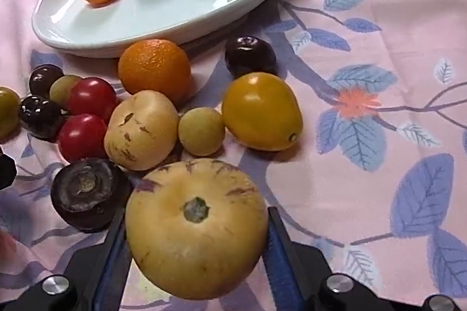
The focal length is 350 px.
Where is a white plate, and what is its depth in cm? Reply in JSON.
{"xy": [55, 16], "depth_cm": 32.2}
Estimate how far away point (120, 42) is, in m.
0.22
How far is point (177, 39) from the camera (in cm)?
23.4
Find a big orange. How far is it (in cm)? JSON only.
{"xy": [154, 63], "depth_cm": 20.1}
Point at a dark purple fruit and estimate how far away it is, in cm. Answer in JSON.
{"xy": [90, 189], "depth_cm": 17.2}
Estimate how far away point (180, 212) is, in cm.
10.0
